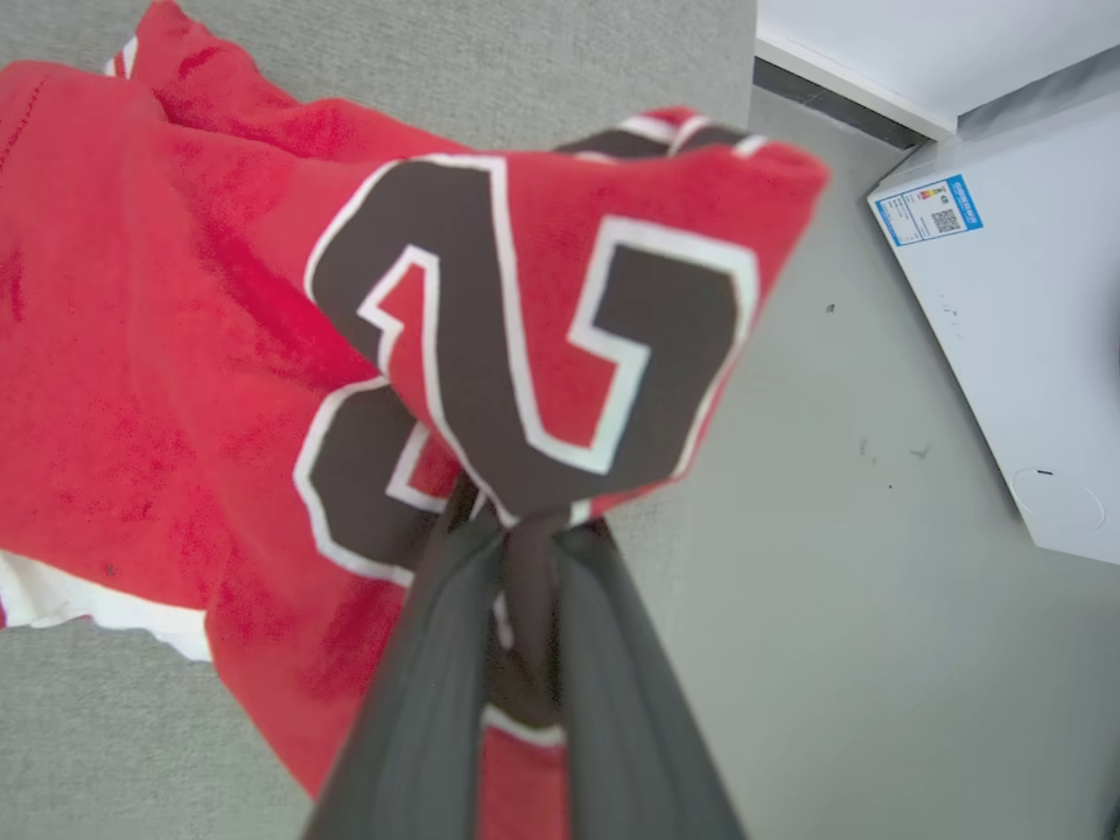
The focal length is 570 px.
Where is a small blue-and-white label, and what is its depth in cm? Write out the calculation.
Position in the image: (924, 210)
Edge pixels: (883, 226), (971, 200)
Size in the image = √((971 - 883)² + (226 - 200)²) = 92 px
True size ≈ 9.9 cm
Depth = focal length × true size / size in the image = 570 × 9.9 / 92 = 61.3 cm
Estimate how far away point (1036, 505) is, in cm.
80.1
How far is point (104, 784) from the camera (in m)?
0.184
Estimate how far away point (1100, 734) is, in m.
0.946
